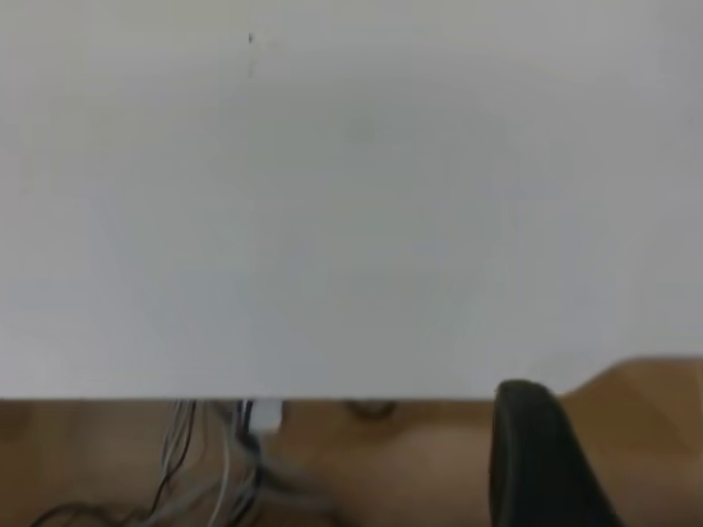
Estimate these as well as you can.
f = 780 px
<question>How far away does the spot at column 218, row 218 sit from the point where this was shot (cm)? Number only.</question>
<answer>49.2</answer>
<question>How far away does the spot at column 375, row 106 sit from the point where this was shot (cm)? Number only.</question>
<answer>50.5</answer>
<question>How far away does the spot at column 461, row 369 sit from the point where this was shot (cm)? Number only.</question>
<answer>46.2</answer>
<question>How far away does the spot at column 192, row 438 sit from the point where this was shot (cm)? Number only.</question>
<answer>108.2</answer>
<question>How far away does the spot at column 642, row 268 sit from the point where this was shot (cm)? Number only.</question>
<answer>47.1</answer>
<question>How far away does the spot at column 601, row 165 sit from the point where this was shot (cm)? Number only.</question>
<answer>48.7</answer>
